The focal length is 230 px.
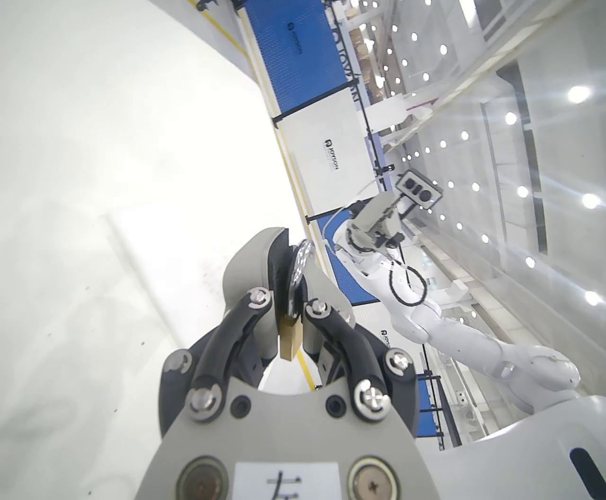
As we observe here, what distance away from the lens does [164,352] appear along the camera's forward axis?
0.701ft

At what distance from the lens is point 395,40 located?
21.168 ft

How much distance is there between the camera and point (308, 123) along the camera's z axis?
9.998 ft

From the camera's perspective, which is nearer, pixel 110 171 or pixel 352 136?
pixel 110 171

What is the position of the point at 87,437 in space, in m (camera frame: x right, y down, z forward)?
(-0.144, 0.130, 0.141)

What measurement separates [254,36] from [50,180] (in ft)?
12.586

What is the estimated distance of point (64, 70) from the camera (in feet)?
0.554

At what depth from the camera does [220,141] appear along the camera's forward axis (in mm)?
389

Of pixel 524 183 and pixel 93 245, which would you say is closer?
pixel 93 245

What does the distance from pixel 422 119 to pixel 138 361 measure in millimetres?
8396

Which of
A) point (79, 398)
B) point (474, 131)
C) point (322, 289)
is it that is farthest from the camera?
point (474, 131)

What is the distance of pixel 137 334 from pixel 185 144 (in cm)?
24.4

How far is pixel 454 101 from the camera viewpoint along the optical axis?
5.988 m

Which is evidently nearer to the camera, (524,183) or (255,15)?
(255,15)

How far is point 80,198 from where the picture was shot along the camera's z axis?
17.1 centimetres

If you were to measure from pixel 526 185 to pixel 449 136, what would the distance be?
8.741 feet

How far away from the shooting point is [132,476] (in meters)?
0.160

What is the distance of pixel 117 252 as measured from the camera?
7.53 inches

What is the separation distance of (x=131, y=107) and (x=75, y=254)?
17.2 cm

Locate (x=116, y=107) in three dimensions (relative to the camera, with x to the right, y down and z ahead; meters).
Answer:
(-0.178, -0.143, 0.213)

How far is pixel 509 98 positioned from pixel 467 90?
1.176 meters

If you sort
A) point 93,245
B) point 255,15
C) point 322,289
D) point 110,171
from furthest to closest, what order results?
point 255,15 → point 110,171 → point 93,245 → point 322,289

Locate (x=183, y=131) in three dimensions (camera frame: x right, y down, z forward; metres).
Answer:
(-0.152, -0.163, 0.302)
